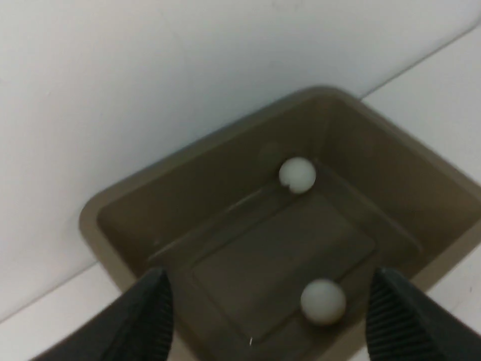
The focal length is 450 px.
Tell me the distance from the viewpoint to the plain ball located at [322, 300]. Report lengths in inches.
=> That's 15.6 inches.
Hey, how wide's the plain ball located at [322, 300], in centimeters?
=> Around 4.0 centimeters across.
